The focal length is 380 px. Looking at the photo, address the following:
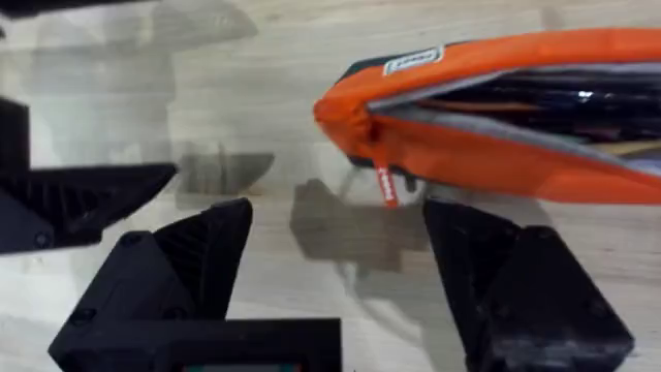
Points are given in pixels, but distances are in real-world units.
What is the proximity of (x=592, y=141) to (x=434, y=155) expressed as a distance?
0.312 feet

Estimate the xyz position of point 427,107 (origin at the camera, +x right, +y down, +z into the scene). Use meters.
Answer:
(0.048, -0.038, 0.197)

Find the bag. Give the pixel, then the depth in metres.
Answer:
(496,164), 0.204 metres

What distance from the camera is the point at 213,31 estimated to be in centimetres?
32.5

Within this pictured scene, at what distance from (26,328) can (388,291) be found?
1.273ft

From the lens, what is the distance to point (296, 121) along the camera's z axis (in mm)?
306

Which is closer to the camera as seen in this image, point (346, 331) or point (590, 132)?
point (590, 132)

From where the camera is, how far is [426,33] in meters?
0.275

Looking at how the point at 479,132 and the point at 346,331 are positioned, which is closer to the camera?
the point at 479,132

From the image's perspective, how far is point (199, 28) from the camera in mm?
328

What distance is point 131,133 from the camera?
1.158 feet

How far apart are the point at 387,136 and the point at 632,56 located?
0.115 metres

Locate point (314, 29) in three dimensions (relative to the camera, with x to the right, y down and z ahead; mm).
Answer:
(-16, -120, 299)

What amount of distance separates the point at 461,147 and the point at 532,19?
0.125 metres

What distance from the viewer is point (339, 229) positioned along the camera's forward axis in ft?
0.983

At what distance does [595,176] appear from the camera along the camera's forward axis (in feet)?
0.615

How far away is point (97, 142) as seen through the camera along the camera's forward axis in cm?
36.4
